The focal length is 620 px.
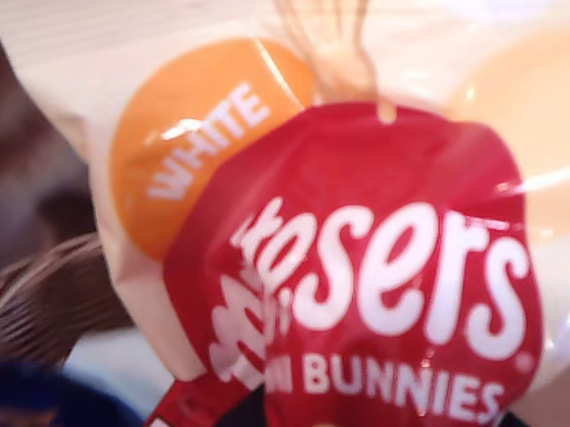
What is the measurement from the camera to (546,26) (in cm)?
9.5

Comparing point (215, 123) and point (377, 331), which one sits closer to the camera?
point (377, 331)

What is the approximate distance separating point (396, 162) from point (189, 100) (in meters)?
0.04

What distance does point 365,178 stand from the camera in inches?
3.66

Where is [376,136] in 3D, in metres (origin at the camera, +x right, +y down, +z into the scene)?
(0.014, -0.012, 0.097)

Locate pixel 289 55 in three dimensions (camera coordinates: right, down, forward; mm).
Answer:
(1, -26, 105)

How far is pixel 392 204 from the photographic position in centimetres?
8.9

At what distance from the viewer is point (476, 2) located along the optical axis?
9.6 cm

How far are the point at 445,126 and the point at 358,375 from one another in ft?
0.13

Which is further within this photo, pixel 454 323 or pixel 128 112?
pixel 128 112

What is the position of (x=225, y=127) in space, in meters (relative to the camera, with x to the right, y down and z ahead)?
(-0.010, -0.015, 0.112)

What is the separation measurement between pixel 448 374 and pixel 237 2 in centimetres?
6.8

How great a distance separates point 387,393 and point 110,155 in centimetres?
6.8

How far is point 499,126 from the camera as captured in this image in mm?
95

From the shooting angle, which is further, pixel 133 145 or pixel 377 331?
pixel 133 145

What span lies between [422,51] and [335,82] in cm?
1.5

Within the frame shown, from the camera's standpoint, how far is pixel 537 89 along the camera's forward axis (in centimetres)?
9.4

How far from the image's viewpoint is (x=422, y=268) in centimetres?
8.4

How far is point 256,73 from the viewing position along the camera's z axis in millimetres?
108

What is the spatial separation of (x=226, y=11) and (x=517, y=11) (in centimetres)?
4.7

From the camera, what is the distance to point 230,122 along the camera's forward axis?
11.1 cm
